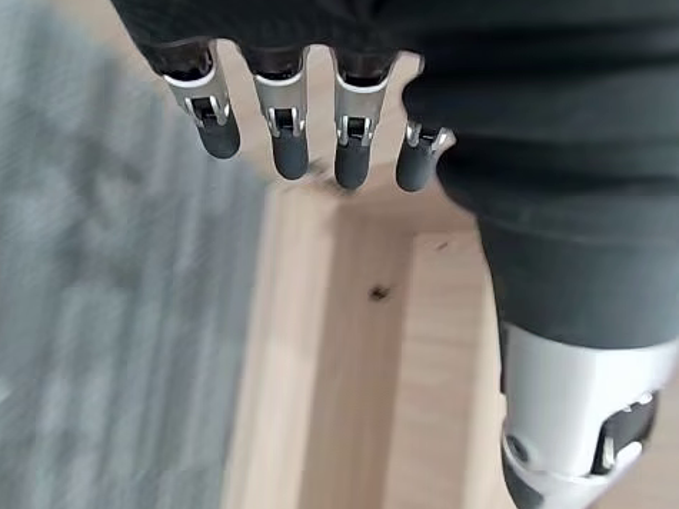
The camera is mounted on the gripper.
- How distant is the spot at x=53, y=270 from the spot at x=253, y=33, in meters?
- 0.612 m
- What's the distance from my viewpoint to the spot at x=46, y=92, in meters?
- 0.580 m
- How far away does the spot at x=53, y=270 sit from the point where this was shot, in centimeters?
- 57.2 cm
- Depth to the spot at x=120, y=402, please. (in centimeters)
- 61.9 cm
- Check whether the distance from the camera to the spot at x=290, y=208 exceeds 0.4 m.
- Yes
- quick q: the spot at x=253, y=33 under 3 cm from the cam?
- No
